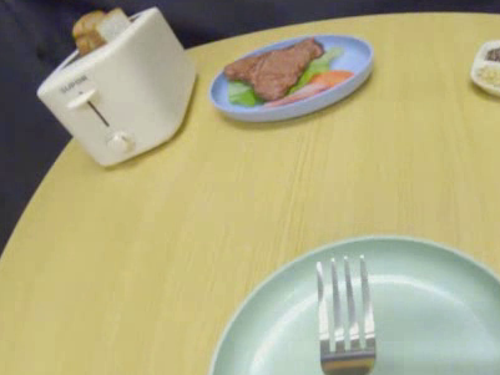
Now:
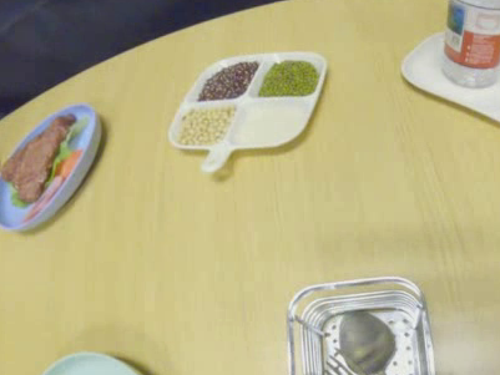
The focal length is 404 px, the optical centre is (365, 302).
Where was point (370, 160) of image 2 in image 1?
out of view
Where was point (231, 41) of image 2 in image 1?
[489, 31]
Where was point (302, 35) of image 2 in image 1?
out of view
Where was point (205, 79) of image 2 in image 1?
[487, 49]
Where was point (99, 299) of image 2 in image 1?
[385, 200]
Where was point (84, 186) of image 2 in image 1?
[349, 100]
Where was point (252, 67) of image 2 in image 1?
out of view
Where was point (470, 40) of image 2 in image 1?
out of view
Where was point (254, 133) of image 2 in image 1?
out of view
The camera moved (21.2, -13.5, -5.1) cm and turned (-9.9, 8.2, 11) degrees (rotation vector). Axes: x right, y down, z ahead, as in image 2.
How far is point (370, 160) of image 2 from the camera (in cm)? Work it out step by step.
In image 1: out of view, so can't triangulate
Estimated depth: about 34.3 cm
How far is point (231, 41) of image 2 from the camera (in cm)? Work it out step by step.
In image 1: (489, 31)
Lens distortion: too large to triangulate
Estimated depth: about 41.3 cm
